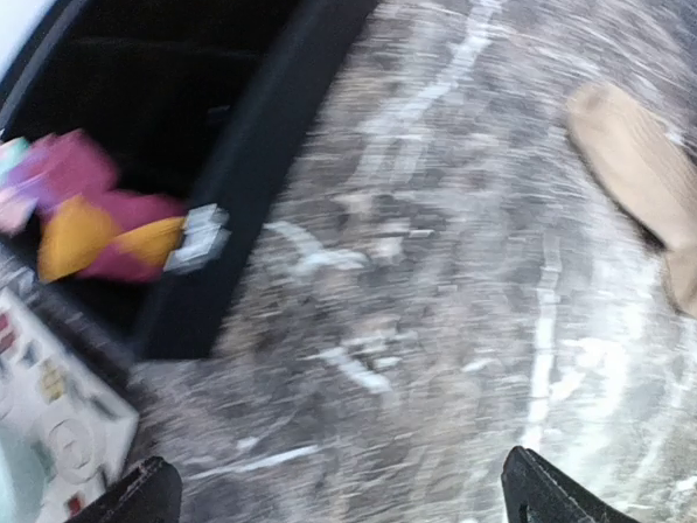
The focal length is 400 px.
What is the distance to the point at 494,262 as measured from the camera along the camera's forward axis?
0.717ft

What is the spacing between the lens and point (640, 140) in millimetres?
214

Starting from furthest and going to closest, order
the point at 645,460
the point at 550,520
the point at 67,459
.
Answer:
the point at 67,459
the point at 645,460
the point at 550,520

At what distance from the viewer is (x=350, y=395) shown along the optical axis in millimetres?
218

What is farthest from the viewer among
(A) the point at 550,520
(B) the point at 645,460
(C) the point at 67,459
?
(C) the point at 67,459

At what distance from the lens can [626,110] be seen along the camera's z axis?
22.0cm

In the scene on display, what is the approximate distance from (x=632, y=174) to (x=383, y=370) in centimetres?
20.2

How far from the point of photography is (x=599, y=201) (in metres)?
0.21

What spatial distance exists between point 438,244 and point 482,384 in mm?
83

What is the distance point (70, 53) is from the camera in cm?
25.3

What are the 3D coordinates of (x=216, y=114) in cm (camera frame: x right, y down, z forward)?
(-8.3, -9.3, 23.3)

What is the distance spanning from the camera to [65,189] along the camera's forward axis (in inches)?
7.40

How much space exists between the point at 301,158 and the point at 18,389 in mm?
313

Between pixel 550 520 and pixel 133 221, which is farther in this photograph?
pixel 133 221

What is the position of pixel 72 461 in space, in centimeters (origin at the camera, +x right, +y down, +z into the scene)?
(-21.1, 15.4, 23.0)

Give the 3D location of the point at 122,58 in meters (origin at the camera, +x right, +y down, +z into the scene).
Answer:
(-0.171, -0.156, 0.245)

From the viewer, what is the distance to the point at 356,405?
21.6 centimetres

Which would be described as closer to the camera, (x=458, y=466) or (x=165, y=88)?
(x=458, y=466)

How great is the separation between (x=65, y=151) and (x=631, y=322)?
0.35 m

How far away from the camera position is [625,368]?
19.1 cm

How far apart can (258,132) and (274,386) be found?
14.3cm

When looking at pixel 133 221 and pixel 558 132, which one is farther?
pixel 558 132
